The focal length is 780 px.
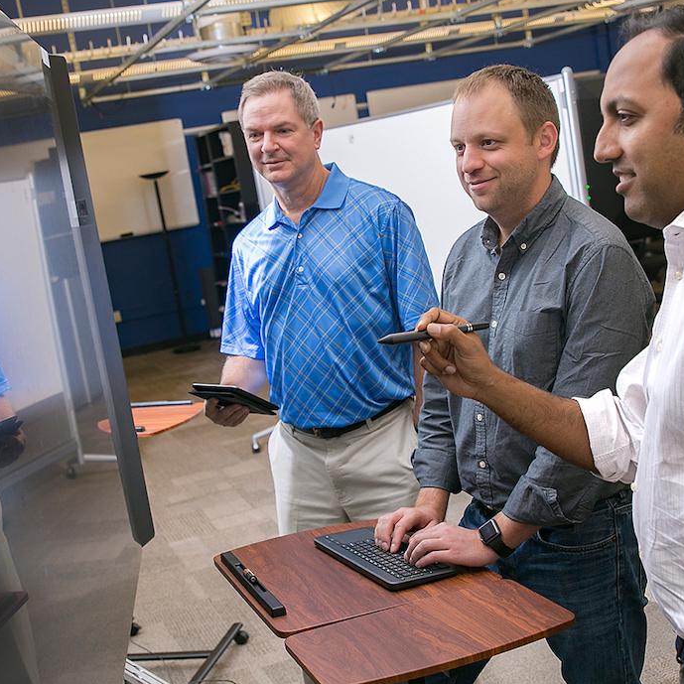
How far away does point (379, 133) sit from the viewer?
4680mm

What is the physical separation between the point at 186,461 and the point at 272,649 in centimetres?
262

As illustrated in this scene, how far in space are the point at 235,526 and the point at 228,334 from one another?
6.28ft

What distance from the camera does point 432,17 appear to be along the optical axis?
7.31m

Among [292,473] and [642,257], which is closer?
[292,473]

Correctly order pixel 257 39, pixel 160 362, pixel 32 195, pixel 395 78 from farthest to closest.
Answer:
pixel 395 78 > pixel 160 362 > pixel 257 39 > pixel 32 195

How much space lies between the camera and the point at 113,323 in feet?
3.30

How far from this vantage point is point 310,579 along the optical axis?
1287 millimetres

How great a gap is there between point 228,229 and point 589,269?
8.35 metres

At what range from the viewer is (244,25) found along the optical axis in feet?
25.0

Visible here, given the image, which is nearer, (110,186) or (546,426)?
(546,426)

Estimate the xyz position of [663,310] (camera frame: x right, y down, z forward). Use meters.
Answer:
(0.40, -0.04, 0.96)

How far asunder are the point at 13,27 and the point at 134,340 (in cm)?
962

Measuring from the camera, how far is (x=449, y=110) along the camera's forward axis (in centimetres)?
411

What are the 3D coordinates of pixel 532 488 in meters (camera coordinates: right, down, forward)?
(0.32, 0.24, 1.29)

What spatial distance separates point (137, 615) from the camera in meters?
3.09

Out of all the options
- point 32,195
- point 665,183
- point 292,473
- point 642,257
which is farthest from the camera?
point 642,257

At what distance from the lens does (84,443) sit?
2.60ft

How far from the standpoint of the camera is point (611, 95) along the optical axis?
0.95 metres

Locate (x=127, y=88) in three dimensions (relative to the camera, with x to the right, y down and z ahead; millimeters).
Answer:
(-2586, -3052, 9548)

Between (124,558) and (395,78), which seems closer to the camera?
(124,558)

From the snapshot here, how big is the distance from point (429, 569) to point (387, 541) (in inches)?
4.7

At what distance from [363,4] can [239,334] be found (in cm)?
452
